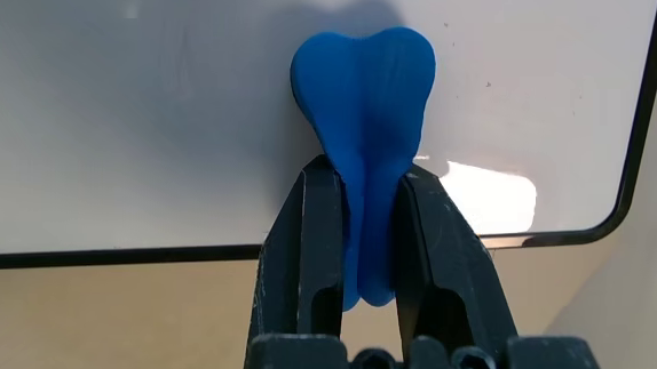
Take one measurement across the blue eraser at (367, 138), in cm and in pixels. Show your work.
Physical span ~ 6.8 cm
Endpoints: (361, 37), (379, 304)
Apparent span = sqrt((379 - 361)**2 + (304 - 37)**2) = 268 px
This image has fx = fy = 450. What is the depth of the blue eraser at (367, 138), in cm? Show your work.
Depth = focal length * physical span / apparent span = 450 * 6.8 / 268 = 11.4 cm
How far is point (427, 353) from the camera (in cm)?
6.2
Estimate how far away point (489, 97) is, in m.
0.143
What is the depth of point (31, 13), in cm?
11.8
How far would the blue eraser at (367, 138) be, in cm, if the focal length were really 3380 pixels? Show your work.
Depth = focal length * physical span / apparent span = 3380 * 6.8 / 268 = 85.8 cm
